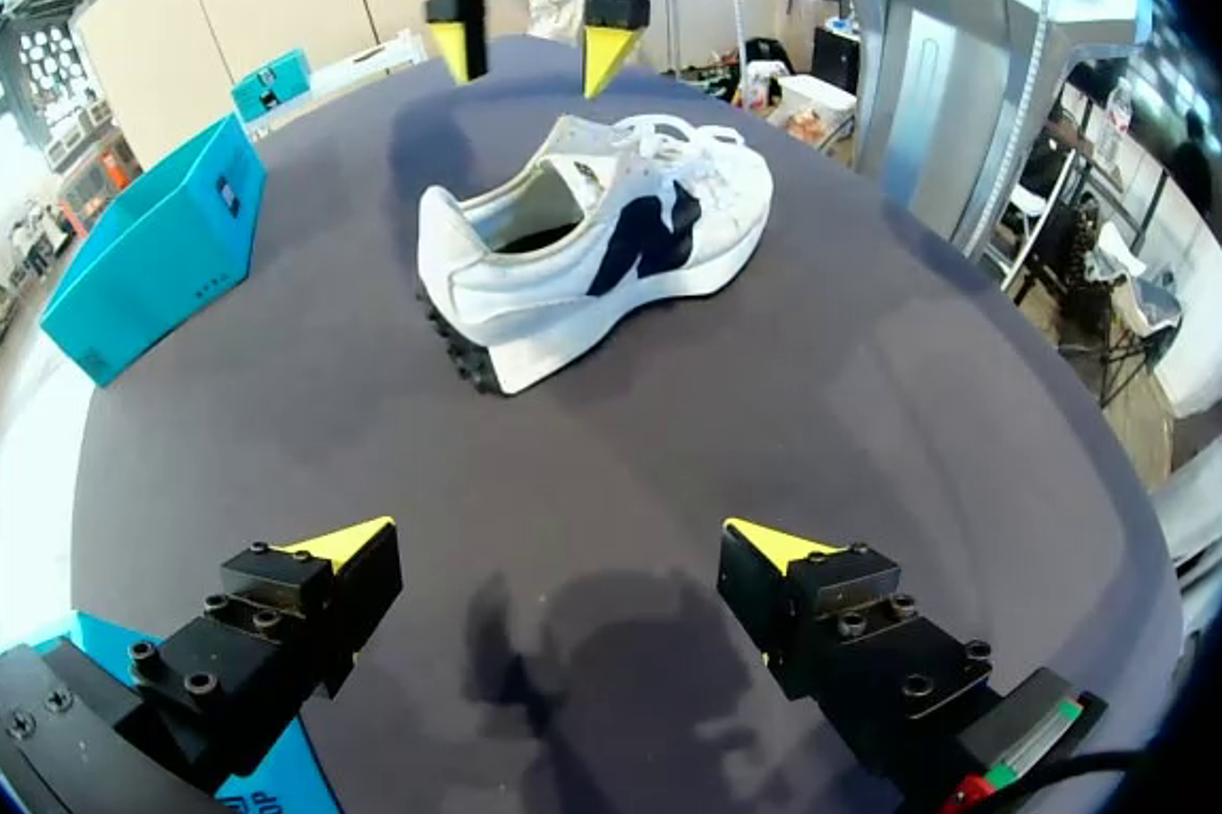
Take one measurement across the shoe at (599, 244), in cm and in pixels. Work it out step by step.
Actual span ≈ 12.2 cm
Edges: (546, 140), (632, 309)
Apparent span = √((632 - 546)² + (309 - 140)²) = 190 px
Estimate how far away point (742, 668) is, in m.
0.165
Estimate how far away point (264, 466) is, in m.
0.267
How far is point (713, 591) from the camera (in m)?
0.193
